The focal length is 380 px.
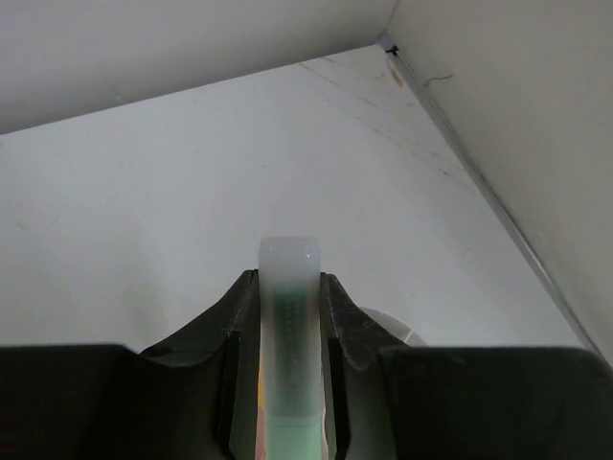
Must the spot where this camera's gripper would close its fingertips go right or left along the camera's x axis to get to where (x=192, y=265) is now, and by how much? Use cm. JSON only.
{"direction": "left", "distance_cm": 10.1}

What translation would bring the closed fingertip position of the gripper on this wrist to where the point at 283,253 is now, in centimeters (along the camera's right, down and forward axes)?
(-0.4, -0.9, 0.1)

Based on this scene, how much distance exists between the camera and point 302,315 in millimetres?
146

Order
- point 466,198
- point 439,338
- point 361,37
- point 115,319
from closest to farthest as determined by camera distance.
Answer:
point 115,319, point 439,338, point 466,198, point 361,37

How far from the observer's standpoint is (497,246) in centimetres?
43.6

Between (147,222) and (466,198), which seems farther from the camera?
(466,198)

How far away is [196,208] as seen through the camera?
0.362 meters

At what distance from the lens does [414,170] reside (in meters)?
0.444

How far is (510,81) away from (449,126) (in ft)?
0.303

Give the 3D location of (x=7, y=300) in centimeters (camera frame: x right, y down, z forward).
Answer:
(-24.3, 5.2, 29.8)

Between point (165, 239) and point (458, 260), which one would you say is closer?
point (165, 239)

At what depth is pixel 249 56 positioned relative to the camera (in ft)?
1.464

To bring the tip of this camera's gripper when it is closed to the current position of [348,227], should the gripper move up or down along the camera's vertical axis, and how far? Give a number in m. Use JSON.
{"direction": "up", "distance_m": 0.024}

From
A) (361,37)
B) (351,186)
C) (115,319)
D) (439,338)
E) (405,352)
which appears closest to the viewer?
(405,352)

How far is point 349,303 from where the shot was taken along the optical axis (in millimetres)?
104

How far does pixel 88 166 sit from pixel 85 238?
0.072 m

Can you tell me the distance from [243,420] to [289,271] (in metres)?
0.063

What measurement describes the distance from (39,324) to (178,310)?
4.19 inches

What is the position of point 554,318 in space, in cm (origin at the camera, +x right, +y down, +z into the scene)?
(27.8, 9.4, 42.1)

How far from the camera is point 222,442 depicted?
0.247 feet

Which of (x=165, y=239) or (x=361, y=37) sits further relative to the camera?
(x=361, y=37)

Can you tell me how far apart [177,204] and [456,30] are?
378 millimetres

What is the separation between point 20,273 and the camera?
1.006ft

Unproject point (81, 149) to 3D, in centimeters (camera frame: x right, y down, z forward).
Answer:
(-21.8, -8.3, 35.6)

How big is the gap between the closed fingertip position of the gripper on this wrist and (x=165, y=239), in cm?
23.3

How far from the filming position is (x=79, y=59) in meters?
0.343

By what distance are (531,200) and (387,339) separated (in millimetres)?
442
